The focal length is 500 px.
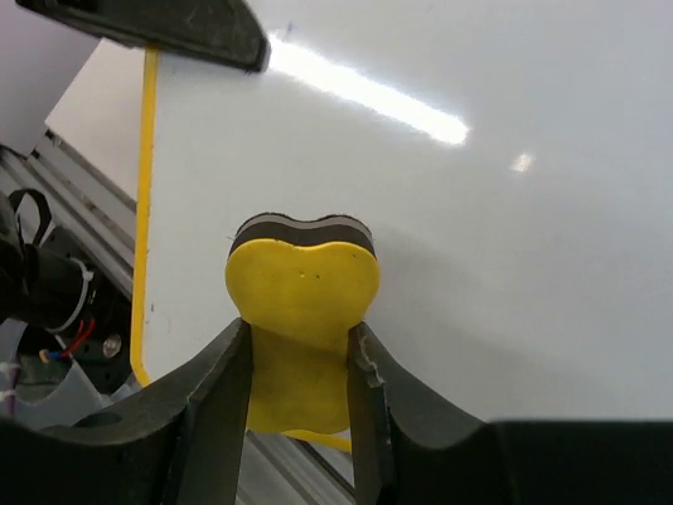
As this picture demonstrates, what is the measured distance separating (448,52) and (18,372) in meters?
0.457

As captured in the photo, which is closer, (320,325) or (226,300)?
(320,325)

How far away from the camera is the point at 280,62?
193mm

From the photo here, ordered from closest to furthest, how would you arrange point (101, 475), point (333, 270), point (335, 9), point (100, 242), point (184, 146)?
point (101, 475)
point (333, 270)
point (335, 9)
point (184, 146)
point (100, 242)

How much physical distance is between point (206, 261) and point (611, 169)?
169 millimetres

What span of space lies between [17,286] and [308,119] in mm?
276

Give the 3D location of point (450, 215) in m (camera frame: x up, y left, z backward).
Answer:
(0.014, -0.045, -0.196)

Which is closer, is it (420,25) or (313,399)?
(313,399)

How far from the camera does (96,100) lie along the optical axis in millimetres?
558

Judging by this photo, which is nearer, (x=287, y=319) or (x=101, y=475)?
(x=101, y=475)

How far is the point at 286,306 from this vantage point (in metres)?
0.130

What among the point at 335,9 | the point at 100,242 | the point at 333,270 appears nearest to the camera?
the point at 333,270

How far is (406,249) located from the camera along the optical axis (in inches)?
7.69

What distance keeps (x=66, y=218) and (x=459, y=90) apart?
458 mm

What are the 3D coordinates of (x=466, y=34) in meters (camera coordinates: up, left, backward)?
(0.084, -0.050, -0.196)

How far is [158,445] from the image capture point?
64mm

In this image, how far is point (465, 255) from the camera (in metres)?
0.190

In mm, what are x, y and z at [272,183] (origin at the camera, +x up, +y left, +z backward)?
(28, 26, -204)

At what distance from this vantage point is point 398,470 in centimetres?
6.1

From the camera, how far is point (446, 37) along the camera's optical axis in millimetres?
197

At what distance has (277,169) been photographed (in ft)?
0.662

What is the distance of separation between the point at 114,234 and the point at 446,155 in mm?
380

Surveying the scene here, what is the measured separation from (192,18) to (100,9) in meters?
0.038
